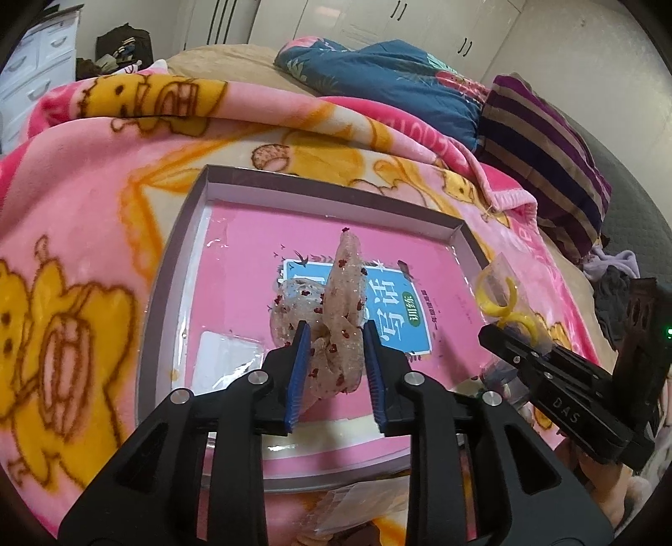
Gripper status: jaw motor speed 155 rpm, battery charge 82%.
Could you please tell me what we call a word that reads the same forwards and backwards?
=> A palindrome
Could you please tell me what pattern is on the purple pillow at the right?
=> The pillow has a pattern of stripes.
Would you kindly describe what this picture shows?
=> A black gripper with blue-tipped jaws is at a pale, red-speckled item over a shallow pink-bottomed box on a bed, with pillows and white cabinets behind.
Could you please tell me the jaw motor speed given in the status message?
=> 155 rpm
How far does the camera sit from the blue label at <403, 319>? Answer in a sentence.
=> The camera is separated from the blue label at <403, 319> by 8.3 inches.
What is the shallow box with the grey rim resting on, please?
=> A colourful blanket on the bed
What's the distance from my viewpoint to the spot at <510, 115>? Answer in a sentence.
=> The camera is separated from the spot at <510, 115> by 17.5 inches.
Say which is nearer to the lens: the spot at <208, 106> or the spot at <169, 340>. Answer in a sentence.
=> Depth-wise, of the spot at <208, 106> and the spot at <169, 340>, the nearer is the spot at <169, 340>.
How much is the distance from the blue label at <403, 319> to the spot at <308, 236>? Answer in a sentence.
=> Measured in 3D, the distance from the blue label at <403, 319> to the spot at <308, 236> is 4.4 inches.
